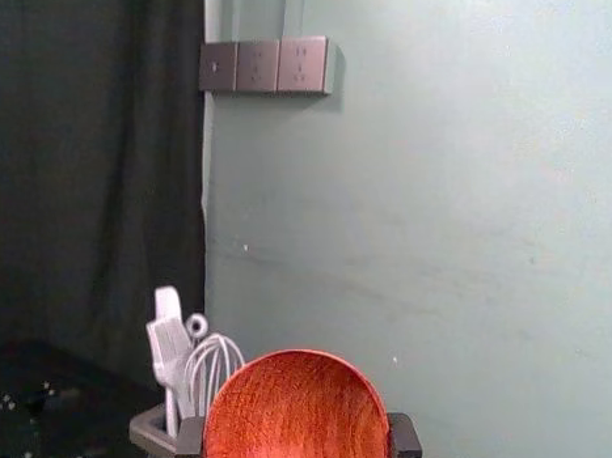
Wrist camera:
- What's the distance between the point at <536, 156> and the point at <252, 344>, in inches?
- approx 23.9 inches
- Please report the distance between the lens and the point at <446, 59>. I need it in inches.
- Looks like 31.7 inches.
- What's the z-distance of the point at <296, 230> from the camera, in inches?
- The depth is 37.5 inches.
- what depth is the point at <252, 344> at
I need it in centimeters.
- It's about 102.3 centimeters away.
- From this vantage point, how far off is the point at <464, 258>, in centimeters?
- Looks like 82.1 centimeters.
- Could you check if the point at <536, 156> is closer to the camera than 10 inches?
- No
